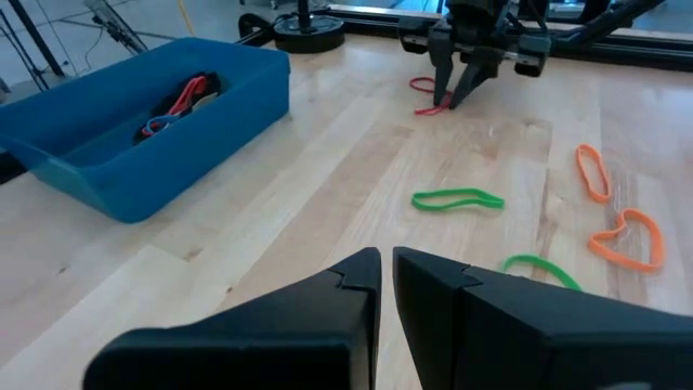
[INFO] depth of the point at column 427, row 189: 31.4 cm
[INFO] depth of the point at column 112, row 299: 24.7 cm
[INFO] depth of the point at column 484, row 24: 39.8 cm
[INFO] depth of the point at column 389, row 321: 22.3 cm
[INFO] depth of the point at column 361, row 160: 35.1 cm
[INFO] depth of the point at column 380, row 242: 27.2 cm
